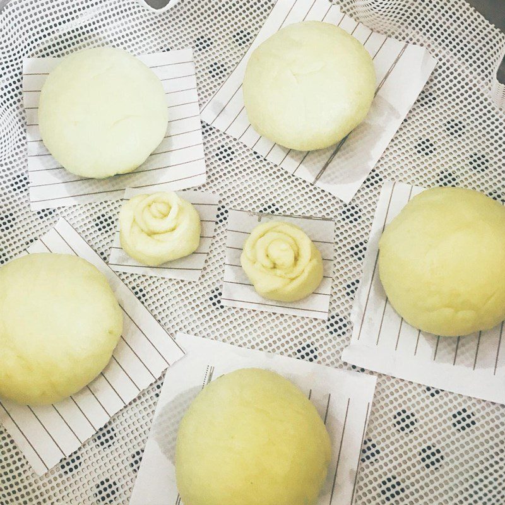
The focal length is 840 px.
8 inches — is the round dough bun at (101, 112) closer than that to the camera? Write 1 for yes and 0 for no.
0
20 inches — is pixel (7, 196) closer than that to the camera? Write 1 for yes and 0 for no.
1
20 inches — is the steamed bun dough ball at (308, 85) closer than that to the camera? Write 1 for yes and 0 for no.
1
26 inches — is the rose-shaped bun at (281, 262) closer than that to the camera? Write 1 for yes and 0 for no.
1
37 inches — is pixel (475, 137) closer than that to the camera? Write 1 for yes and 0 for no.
1
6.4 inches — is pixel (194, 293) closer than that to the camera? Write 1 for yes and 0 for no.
0
